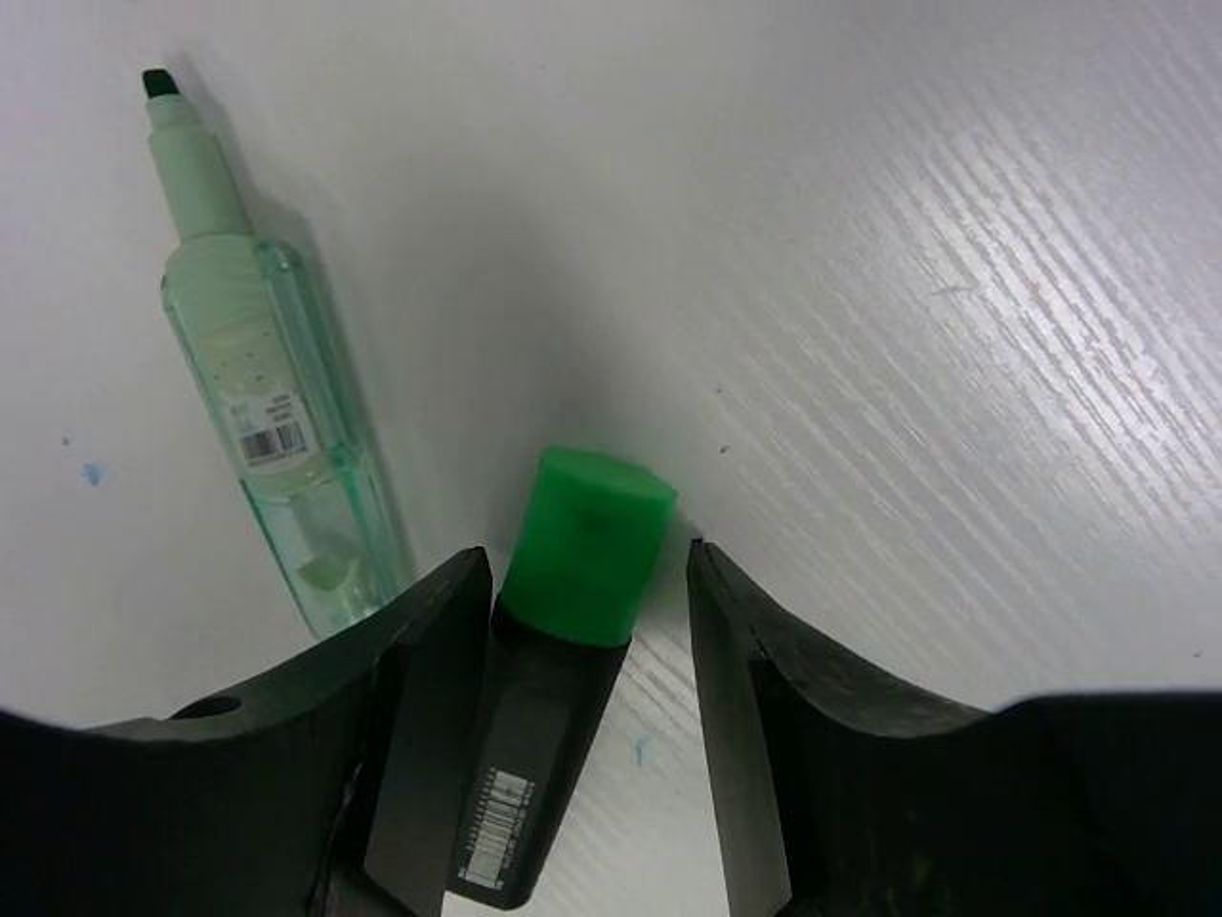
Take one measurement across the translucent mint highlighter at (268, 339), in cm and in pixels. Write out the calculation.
True size ~ 2.7 cm
Opposite edges: (192, 373), (325, 315)
Size in pixels = sqrt((325 - 192)**2 + (373 - 315)**2) = 145 px
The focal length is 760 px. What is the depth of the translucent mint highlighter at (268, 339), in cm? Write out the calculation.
Distance from the camera = focal length * true size / size in pixels = 760 * 2.7 / 145 = 14.2 cm
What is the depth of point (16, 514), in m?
0.167
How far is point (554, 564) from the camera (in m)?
0.131
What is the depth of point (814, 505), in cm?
14.4
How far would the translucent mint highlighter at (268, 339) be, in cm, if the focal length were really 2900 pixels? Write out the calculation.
Distance from the camera = focal length * true size / size in pixels = 2900 * 2.7 / 145 = 54.0 cm
